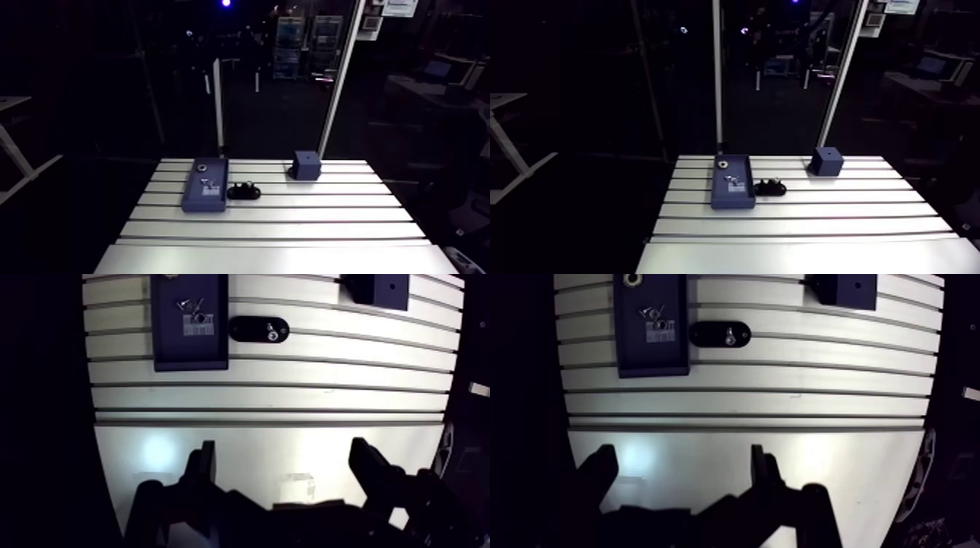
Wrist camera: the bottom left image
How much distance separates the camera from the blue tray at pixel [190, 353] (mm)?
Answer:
471
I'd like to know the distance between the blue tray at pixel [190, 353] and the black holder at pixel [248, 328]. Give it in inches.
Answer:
4.2
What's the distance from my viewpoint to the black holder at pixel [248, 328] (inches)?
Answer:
17.9
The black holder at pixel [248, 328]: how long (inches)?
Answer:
4.0
